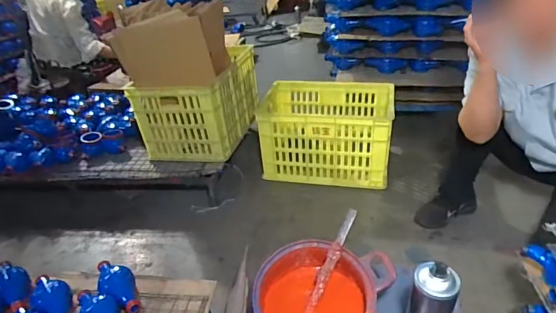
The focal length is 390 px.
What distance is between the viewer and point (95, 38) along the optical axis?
2.42m

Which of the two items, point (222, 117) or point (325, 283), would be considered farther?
point (222, 117)

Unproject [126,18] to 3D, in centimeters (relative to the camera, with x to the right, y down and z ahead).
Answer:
(-53.2, -48.6, 135.8)

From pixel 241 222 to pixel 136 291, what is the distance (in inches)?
18.60

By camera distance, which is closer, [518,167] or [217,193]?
[518,167]

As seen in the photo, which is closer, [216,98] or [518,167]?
[518,167]

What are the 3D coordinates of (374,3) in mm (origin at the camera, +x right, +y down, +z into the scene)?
(424, -672, 1698)

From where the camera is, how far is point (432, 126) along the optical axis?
6.189ft

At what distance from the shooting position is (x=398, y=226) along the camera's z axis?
1.33 m

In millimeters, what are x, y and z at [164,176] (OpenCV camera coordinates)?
(-444, 77, 1516)

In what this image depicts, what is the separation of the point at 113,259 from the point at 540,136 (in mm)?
1297

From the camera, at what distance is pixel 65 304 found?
0.99 metres

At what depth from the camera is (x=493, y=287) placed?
1077 millimetres

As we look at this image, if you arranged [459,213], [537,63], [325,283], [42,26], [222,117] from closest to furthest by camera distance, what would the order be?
[325,283] < [537,63] < [459,213] < [222,117] < [42,26]

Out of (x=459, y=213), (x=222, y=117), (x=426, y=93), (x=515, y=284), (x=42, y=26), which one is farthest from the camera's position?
(x=42, y=26)

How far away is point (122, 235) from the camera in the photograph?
1379mm

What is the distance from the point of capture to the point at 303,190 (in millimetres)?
1578

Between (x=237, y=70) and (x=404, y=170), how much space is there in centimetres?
82.0

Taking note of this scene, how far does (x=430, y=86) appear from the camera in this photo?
74.56 inches

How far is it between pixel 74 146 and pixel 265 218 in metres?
0.86

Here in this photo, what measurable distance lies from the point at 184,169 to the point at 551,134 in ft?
3.84

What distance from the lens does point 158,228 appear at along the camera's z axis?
145.3cm

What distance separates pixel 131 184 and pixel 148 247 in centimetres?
29.7
